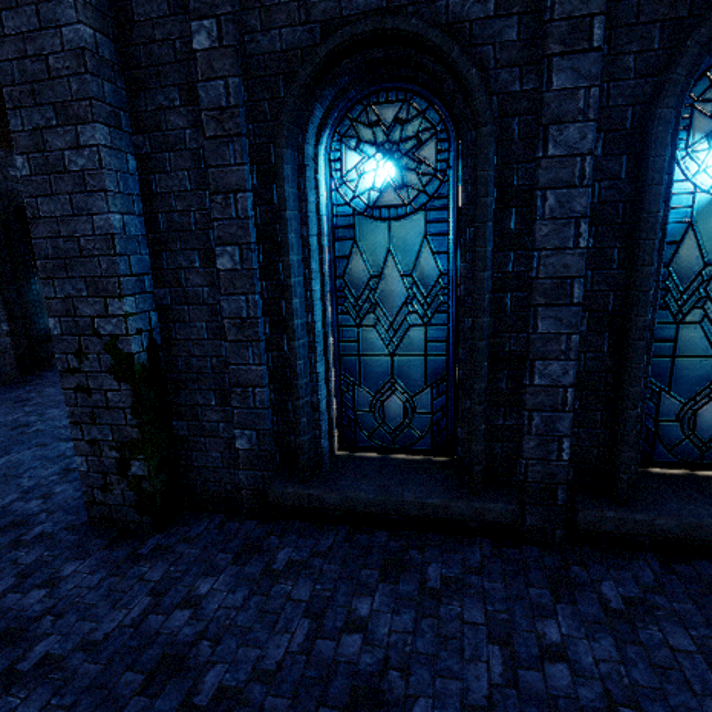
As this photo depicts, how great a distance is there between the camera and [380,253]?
505 cm

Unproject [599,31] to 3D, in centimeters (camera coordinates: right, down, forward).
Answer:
(184, -245, 393)

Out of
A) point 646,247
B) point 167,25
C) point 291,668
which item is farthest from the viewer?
point 167,25

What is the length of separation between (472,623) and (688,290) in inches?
138

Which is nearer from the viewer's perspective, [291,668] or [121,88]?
[291,668]

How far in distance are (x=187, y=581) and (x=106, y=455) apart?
1706 millimetres

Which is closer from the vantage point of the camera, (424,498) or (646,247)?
(646,247)

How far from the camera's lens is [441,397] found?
5239mm

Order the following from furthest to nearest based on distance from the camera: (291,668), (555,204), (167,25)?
(167,25), (555,204), (291,668)

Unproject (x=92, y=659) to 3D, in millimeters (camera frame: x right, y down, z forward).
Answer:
(-2039, 2351, 3595)

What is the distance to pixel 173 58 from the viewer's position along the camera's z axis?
15.3 ft

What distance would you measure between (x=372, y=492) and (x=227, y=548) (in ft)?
5.43

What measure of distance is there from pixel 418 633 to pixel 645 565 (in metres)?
2.33

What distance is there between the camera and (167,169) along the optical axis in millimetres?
4908

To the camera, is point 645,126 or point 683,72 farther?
point 645,126

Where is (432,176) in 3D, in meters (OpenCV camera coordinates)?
(0.72, -1.69, 4.81)

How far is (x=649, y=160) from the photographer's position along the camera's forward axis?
3.90 meters

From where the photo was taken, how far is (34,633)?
3.87 meters

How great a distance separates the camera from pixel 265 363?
5.11m

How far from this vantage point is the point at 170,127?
15.8ft

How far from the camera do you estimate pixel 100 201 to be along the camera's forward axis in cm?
458

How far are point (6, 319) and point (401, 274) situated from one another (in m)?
12.4

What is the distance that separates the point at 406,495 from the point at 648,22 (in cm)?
432
